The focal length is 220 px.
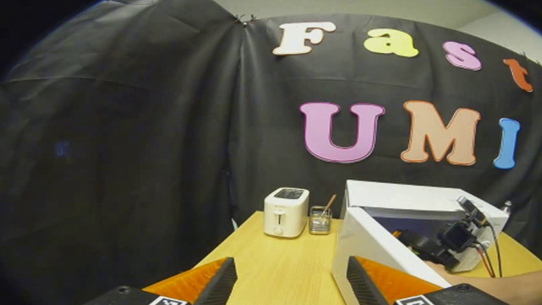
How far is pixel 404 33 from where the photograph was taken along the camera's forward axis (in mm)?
649

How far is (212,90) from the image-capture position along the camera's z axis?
78.3 centimetres

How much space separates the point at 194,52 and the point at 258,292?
0.84 meters

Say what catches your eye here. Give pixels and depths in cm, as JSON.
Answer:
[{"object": "wooden table", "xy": [279, 284], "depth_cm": 42.0}]

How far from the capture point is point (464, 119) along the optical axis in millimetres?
608

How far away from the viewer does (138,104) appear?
0.52 m

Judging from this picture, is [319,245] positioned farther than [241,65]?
No

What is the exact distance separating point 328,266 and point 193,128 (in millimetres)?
653

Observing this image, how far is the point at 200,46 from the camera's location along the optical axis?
68.6 centimetres

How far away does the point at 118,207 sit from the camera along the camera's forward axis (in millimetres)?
472

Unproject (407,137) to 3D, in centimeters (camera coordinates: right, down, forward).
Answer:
(50.2, -8.1, 69.7)

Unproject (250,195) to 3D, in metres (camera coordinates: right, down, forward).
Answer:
(-0.088, 0.200, 0.892)

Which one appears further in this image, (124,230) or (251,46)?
(251,46)

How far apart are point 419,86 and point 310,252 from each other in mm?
793

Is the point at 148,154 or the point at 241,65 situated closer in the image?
the point at 148,154

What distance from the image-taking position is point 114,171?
1.533ft

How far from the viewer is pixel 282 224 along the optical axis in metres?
0.63

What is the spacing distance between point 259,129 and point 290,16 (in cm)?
59.6
